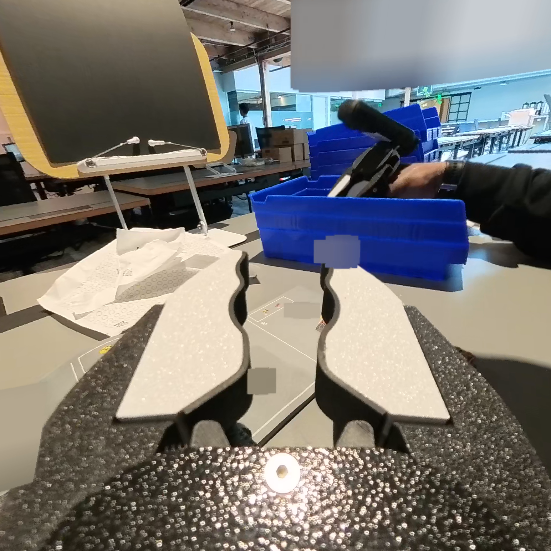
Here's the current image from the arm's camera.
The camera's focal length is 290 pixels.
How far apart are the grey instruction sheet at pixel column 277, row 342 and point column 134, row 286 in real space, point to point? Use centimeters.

19.1 centimetres

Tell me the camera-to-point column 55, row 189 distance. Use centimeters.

343.4 centimetres

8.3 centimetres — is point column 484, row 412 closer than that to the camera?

yep

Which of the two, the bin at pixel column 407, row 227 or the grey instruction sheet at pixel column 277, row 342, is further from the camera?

the bin

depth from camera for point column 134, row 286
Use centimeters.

34.5 centimetres

